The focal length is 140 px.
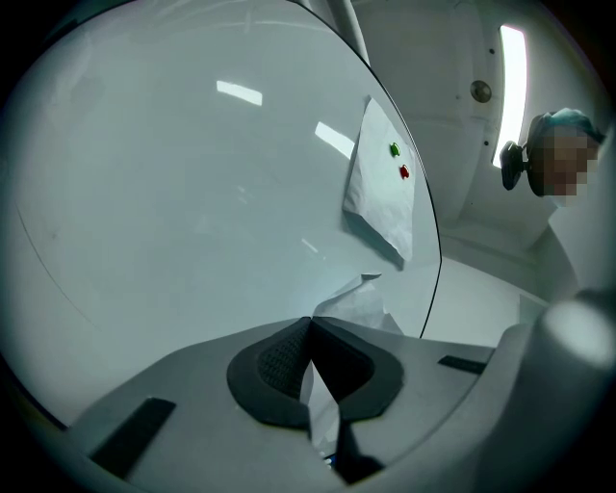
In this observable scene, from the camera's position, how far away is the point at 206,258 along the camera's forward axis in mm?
80

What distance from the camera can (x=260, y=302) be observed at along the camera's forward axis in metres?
0.101

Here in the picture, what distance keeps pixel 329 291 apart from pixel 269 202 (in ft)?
0.326

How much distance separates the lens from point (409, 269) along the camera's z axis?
27.9 centimetres

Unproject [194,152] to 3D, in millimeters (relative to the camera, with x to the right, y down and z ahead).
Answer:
(-76, -62, 71)

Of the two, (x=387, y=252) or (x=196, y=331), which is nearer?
(x=196, y=331)

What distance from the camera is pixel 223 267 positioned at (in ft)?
0.285

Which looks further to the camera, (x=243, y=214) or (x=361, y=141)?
(x=361, y=141)

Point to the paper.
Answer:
(361,303)

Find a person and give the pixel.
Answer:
(563, 165)

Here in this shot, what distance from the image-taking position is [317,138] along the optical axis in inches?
5.10

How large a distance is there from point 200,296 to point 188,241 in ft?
0.117

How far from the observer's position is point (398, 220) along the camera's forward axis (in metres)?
0.222

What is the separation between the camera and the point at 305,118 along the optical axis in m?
0.121

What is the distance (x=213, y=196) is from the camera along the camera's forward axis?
81 millimetres

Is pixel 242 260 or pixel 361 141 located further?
pixel 361 141

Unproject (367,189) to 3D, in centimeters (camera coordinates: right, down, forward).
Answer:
(7.0, -6.8, 16.2)

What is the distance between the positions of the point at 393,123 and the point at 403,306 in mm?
429

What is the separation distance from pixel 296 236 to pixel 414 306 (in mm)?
399
